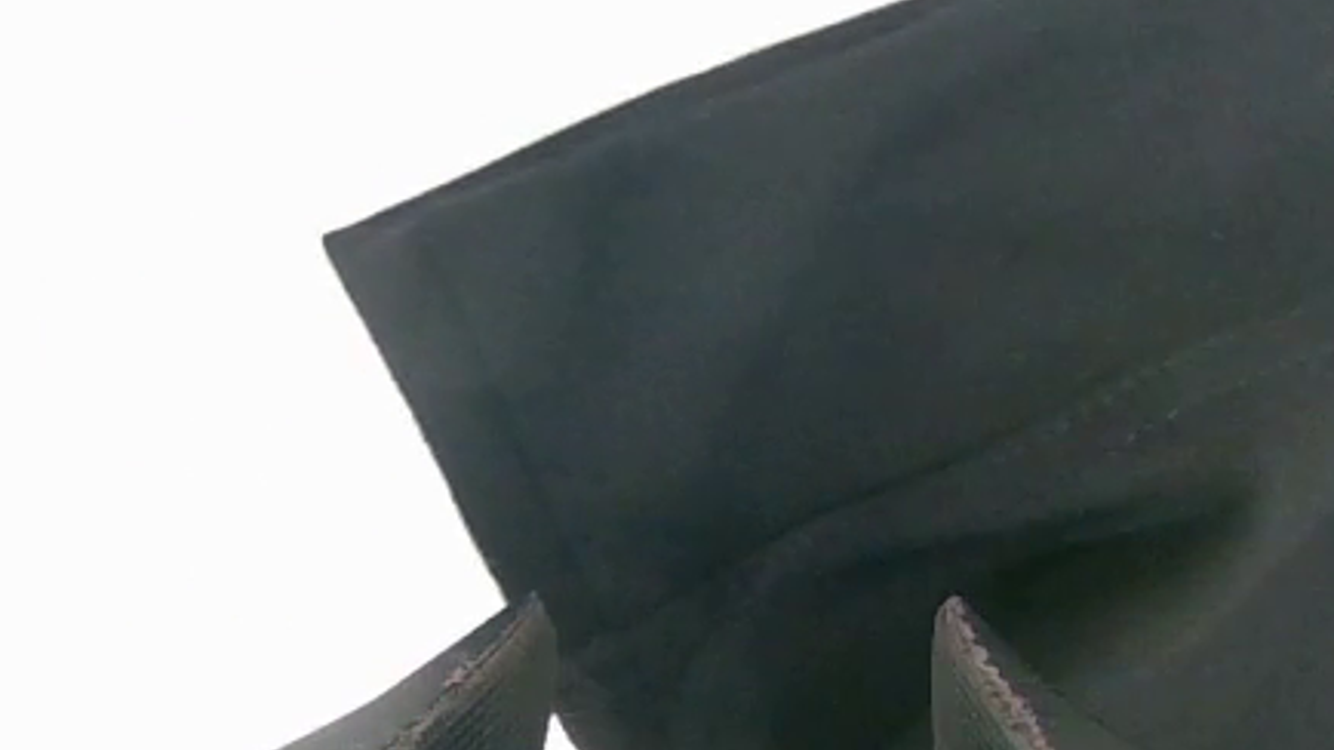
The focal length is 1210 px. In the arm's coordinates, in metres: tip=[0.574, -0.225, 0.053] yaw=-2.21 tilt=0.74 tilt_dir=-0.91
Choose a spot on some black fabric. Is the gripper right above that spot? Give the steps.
Black fabric: at (1203, 250)
Going straight down, the gripper lands at: (710, 578)
Gap right in the picture ≈ 0.080 m
Gap up in the picture ≈ 0.045 m
Picture right, in the arm's axes = (cos(yaw), sin(yaw)) = (cos(-2.21), sin(-2.21)) = (-0.597, -0.803)
Picture up, in the arm's axes = (-sin(yaw), cos(yaw)) = (0.803, -0.597)
Move = gap right * picture right + gap up * picture up = 0.080 * (-0.597, -0.803) + 0.045 * (0.803, -0.597) = (-0.012, -0.091) m
New position = tip + move = (0.574, -0.225) + (-0.012, -0.091) = (0.562, -0.316) m
Distance to move = sqrt((-0.012)^2 + (-0.091)^2) = 0.092 m
Lined up (within 0.02 m)? 0.092 >= 0.02, so no
